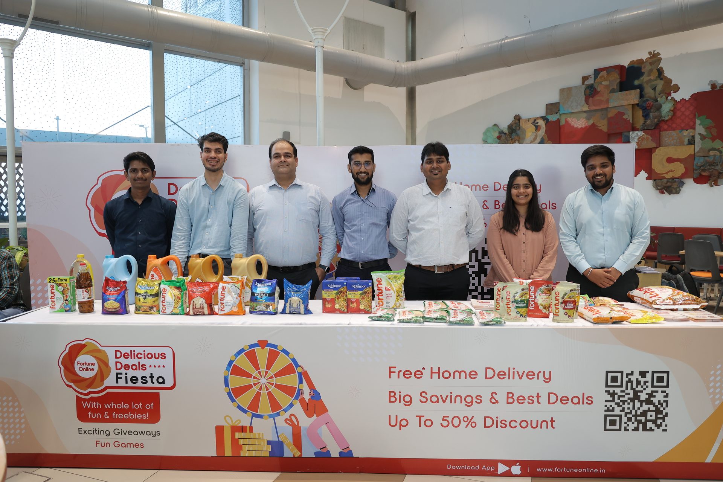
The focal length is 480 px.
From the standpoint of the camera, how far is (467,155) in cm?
390

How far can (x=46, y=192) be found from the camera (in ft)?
12.7

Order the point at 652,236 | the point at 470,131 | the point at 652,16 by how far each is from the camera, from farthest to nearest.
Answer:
the point at 470,131, the point at 652,236, the point at 652,16

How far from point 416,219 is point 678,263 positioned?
5002mm

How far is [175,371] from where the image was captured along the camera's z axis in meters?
2.26

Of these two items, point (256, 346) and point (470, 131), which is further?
point (470, 131)

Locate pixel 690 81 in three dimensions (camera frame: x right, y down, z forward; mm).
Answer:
(4411, -2144, 6484)

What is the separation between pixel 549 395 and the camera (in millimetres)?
2176

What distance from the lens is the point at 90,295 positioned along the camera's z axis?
2455 millimetres

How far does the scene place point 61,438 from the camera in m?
2.32

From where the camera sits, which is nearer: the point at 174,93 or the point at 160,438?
the point at 160,438

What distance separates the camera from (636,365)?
214 centimetres

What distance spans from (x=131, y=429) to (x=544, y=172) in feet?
10.9

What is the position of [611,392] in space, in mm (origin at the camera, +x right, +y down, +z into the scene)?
(1116, 678, 2156)

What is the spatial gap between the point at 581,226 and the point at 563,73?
18.2 feet

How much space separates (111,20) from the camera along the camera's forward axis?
18.8 ft

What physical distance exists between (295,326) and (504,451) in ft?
3.66

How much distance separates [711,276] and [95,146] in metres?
6.43

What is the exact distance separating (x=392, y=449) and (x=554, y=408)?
759 millimetres

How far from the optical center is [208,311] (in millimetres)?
2387

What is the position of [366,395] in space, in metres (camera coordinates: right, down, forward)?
(0.02, 0.71, 2.22)

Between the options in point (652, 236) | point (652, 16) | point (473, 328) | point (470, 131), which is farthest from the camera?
point (470, 131)
